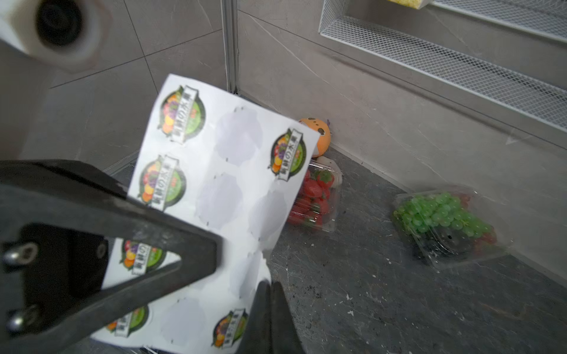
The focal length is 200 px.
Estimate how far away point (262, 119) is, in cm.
8.7
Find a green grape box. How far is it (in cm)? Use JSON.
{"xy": [455, 226], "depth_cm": 40.7}
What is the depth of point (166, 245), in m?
0.079
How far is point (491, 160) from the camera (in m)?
0.427
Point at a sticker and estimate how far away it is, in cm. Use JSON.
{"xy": [288, 156], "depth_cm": 9.0}
